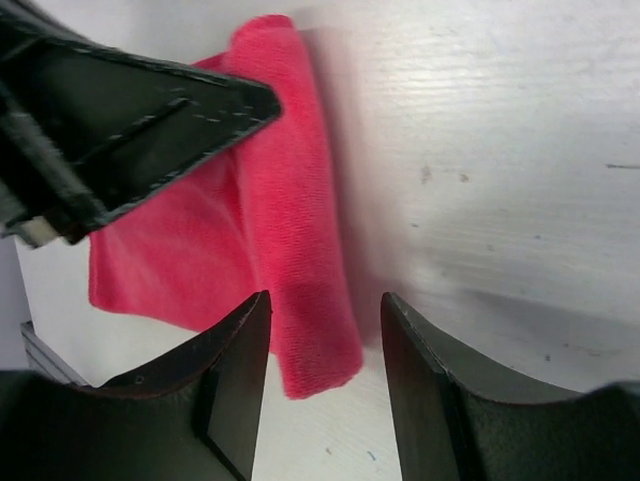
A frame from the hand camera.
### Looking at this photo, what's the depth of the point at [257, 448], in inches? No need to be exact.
11 inches

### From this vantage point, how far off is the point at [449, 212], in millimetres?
156 millimetres

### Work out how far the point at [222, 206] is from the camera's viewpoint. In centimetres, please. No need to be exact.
22 centimetres

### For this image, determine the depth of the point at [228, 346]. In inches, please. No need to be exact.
4 inches

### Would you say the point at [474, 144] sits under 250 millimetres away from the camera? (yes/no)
yes

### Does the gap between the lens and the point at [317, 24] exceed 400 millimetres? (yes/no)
no

